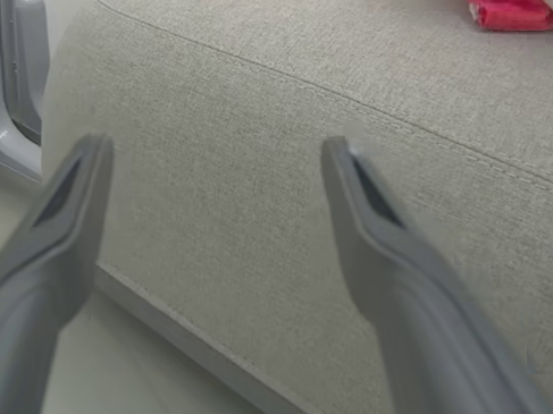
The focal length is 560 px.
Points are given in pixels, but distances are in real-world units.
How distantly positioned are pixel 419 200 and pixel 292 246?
85 mm

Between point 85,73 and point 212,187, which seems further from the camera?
point 85,73

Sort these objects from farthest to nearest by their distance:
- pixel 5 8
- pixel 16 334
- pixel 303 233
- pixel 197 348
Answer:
pixel 5 8, pixel 197 348, pixel 303 233, pixel 16 334

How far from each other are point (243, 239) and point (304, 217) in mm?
53

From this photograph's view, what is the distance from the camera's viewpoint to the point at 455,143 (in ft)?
0.96

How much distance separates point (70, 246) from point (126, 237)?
0.37 meters

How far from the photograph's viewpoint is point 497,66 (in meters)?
0.32

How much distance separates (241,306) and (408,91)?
0.19 metres

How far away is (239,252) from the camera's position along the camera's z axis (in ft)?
1.22

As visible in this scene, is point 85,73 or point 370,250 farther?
point 85,73

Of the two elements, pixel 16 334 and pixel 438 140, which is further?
pixel 438 140

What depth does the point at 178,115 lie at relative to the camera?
35.8cm

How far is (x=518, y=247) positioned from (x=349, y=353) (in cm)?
12.7

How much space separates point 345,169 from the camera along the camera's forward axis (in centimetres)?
9.0

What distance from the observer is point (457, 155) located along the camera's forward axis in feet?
0.95

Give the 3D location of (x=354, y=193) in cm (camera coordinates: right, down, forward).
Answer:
(1.2, -0.2, 8.5)

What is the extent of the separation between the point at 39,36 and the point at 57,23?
3.9 cm

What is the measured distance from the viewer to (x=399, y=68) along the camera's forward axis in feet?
1.05

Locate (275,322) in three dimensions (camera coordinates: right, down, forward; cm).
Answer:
(-0.1, 7.5, 38.4)

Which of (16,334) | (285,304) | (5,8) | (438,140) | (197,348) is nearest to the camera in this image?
(16,334)

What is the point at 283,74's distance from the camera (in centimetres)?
33.0

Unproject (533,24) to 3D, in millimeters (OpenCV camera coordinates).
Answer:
(165, -117, 349)

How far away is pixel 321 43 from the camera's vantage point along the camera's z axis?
0.34m
